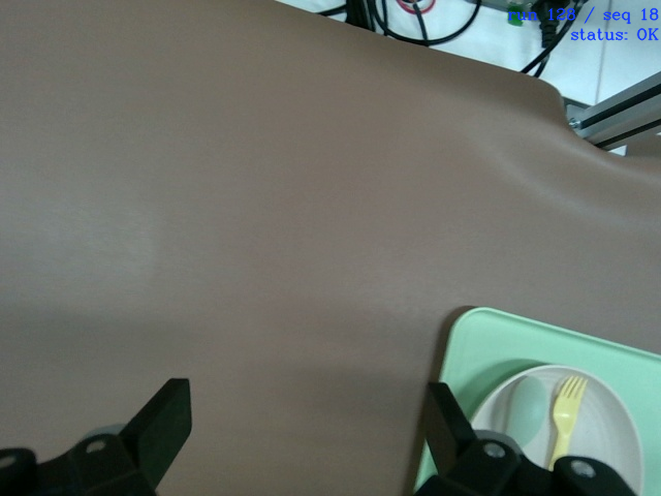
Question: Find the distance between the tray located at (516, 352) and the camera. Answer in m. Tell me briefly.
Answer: Somewhere near 0.401 metres.

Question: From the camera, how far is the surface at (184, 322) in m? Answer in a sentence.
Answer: The surface at (184, 322) sits about 0.346 metres away.

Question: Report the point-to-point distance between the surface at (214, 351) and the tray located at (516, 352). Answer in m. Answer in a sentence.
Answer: My estimate is 0.294 metres.

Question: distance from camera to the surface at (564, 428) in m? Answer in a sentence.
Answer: The depth is 0.390 metres.

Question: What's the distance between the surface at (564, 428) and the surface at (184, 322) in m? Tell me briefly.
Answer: Approximately 0.376 metres.

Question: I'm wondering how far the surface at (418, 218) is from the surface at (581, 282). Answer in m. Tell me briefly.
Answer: About 0.196 metres apart.

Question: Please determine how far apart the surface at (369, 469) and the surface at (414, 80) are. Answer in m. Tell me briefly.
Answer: About 0.381 metres.

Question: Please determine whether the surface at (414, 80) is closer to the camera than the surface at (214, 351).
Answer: No.

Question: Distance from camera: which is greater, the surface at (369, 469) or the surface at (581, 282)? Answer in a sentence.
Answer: The surface at (581, 282) is the more distant one.

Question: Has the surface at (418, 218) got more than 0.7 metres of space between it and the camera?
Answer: No.

